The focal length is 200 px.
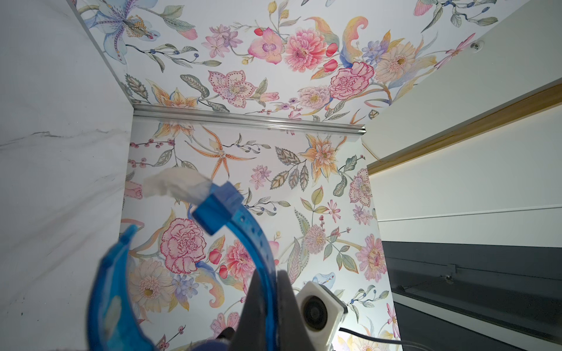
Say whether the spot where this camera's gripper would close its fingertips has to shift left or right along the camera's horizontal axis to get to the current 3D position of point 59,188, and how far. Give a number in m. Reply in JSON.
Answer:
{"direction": "left", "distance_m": 0.347}

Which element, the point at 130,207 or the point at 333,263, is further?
the point at 333,263

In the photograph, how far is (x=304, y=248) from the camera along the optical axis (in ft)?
2.436

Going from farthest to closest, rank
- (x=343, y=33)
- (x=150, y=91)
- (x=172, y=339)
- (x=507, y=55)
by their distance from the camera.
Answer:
(x=507, y=55) > (x=150, y=91) > (x=172, y=339) > (x=343, y=33)

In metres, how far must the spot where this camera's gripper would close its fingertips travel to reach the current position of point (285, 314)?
0.028

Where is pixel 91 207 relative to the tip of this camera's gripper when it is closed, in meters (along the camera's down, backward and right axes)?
(0.018, -0.299, -0.375)

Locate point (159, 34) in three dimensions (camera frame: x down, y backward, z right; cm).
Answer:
(-29.8, -45.7, -27.7)

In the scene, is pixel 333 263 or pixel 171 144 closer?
pixel 171 144

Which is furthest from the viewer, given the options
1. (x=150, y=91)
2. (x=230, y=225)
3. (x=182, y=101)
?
(x=182, y=101)

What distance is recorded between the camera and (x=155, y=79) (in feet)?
1.902

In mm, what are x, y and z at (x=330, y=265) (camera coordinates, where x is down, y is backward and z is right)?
(337, -756, 198)

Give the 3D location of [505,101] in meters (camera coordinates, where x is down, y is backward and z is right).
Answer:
(-0.406, -1.228, 1.421)

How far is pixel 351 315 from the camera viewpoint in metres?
0.729

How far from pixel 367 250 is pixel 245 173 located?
0.587m

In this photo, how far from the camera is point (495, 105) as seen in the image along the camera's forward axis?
127.2cm

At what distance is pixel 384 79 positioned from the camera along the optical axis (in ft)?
2.185

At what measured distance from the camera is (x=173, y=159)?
0.678 meters

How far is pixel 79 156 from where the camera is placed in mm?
358

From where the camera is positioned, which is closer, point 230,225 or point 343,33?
point 230,225

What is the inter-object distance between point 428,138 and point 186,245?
1.966 metres

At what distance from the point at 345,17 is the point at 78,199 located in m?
0.655

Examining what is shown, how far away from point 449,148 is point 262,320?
6.570ft

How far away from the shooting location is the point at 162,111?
686 millimetres

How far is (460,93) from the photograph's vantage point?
1.441 metres

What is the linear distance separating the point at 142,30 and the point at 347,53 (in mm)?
517

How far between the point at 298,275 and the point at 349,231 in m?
0.278

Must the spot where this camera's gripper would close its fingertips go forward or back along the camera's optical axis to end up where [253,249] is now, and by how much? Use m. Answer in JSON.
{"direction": "back", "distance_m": 0.027}
